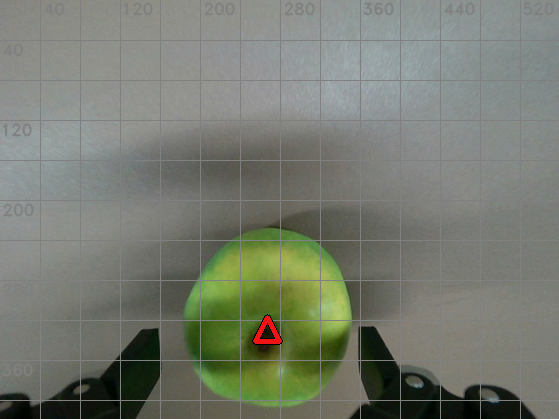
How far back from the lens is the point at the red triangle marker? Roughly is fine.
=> 14 cm
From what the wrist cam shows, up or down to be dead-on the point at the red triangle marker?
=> Up
